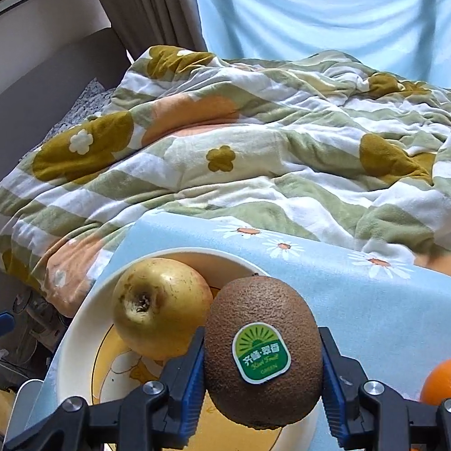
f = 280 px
Would `dist(the yellow apple) > dist(the fuzzy brown stickered kiwi)` evaluate to true, with dist measured from the camera?
1: yes
2: no

1

Turn the picture a full 360 degrees. Is the yellow apple now to the left or right of the fuzzy brown stickered kiwi?
1: right
2: left

2

Seen from the camera, which direction should I sweep my arm to get from the fuzzy brown stickered kiwi over to the yellow apple: right or left?
1: left
2: right

1

